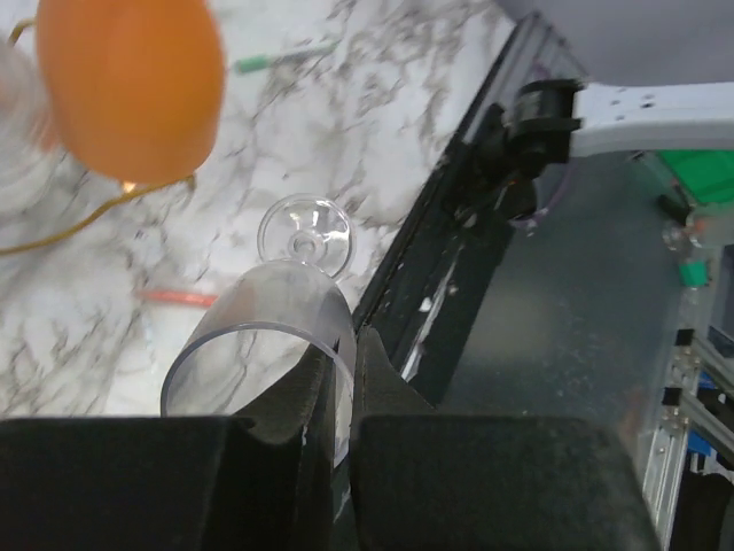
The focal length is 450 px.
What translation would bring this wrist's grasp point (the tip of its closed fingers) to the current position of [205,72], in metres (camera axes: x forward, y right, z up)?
(0.044, -0.065, 0.109)

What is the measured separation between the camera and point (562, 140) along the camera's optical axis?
1.545 ft

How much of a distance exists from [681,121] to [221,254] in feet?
1.494

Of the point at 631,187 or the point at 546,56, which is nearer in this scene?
the point at 546,56

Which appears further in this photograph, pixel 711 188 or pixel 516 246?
pixel 711 188

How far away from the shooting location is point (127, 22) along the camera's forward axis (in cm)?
16.1

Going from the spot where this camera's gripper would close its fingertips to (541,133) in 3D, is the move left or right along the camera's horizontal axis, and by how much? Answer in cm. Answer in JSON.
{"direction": "right", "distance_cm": 18.6}

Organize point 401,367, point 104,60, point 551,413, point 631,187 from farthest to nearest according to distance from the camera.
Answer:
1. point 631,187
2. point 551,413
3. point 401,367
4. point 104,60

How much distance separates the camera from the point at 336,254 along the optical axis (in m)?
0.482

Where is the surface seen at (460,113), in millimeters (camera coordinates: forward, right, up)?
(602, 120, 225)

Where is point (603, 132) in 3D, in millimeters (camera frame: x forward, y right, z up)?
(453, 237, 151)

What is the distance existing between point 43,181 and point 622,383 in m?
0.751

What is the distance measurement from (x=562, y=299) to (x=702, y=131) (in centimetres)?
27.1

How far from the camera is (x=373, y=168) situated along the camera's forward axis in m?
0.521

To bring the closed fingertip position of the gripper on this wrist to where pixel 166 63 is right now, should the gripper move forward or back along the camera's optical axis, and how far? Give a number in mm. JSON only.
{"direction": "forward", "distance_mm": 28}

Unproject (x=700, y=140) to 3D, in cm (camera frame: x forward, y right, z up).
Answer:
(43.4, 32.2, 13.7)

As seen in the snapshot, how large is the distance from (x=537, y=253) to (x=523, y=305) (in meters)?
0.082

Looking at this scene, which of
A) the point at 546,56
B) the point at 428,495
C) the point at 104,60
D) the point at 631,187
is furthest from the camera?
the point at 631,187

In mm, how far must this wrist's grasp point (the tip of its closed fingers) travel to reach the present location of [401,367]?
357

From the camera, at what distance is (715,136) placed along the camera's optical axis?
1.395 feet

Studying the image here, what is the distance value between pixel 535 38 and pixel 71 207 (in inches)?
26.74

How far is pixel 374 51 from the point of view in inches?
21.63

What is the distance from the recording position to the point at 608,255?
698mm

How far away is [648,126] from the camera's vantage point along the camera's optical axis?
0.436 metres

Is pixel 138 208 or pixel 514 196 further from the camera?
pixel 514 196

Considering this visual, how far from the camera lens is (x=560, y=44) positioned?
72.3cm

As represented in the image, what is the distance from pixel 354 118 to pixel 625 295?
504 mm
